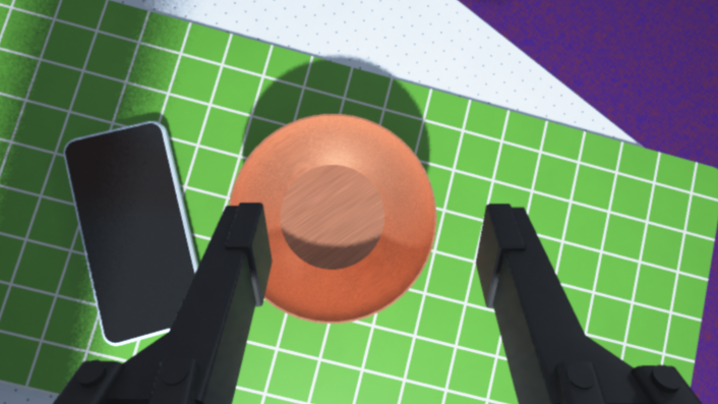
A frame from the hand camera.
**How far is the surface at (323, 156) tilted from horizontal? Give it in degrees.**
45°

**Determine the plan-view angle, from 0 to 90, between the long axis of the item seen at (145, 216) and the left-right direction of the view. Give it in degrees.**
75°

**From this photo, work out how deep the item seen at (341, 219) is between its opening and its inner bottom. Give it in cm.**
4.1 cm

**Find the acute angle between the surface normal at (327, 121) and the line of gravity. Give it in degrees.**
67°

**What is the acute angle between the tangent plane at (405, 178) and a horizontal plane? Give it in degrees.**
53°

